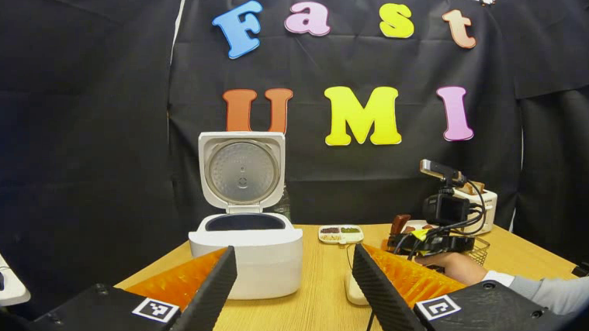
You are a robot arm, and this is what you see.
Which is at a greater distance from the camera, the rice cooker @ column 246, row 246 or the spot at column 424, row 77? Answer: spot at column 424, row 77
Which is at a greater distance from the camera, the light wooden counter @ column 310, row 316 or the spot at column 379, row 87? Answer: spot at column 379, row 87
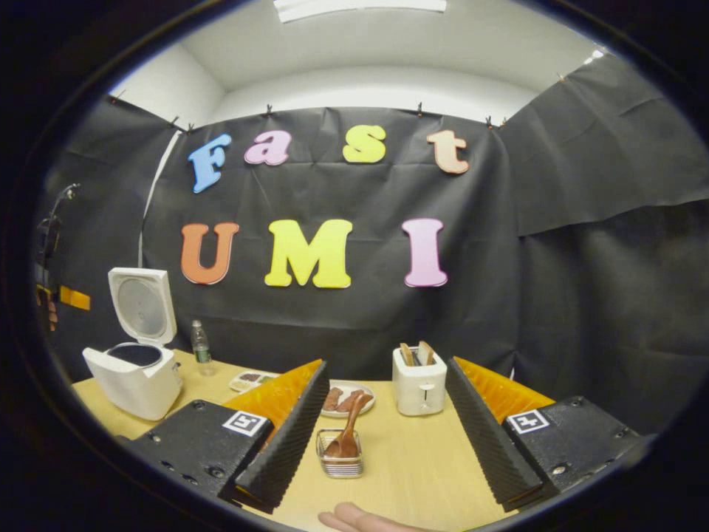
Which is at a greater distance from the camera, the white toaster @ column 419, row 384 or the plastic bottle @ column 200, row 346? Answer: plastic bottle
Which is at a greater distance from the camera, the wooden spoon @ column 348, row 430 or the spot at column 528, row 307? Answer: spot at column 528, row 307
